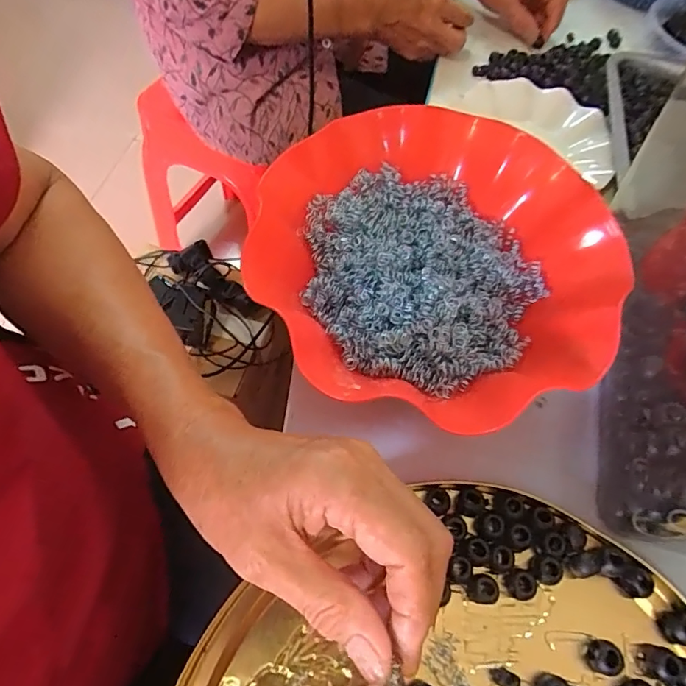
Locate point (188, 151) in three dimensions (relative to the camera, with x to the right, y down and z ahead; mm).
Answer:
(-268, -331, 824)

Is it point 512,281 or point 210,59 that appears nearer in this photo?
point 512,281

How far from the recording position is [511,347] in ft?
1.013

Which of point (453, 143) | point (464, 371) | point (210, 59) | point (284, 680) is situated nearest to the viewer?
point (284, 680)

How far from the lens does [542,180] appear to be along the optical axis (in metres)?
0.338

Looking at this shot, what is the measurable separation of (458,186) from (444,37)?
0.349 metres

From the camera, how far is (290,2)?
0.553 metres

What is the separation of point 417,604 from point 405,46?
0.627 meters

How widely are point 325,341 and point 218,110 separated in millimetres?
528

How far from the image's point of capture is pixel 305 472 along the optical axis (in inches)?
7.47

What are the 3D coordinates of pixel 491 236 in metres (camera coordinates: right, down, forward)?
(0.106, -0.076, 0.341)

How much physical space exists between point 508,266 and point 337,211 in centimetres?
12.4

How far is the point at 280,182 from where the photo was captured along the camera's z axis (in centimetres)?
30.4

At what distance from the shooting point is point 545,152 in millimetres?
328

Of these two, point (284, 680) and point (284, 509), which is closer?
point (284, 509)

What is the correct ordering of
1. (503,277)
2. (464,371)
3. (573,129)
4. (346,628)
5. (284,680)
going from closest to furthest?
(346,628)
(284,680)
(464,371)
(503,277)
(573,129)

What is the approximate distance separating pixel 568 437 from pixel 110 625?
1.040 feet

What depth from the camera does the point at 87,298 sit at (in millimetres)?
266

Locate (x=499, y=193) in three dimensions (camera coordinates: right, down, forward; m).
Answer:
(0.121, -0.116, 0.369)

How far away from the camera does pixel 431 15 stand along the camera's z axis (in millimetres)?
562

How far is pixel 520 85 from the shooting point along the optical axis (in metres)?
0.564

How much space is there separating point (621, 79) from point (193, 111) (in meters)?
0.557

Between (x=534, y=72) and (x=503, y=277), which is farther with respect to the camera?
(x=534, y=72)
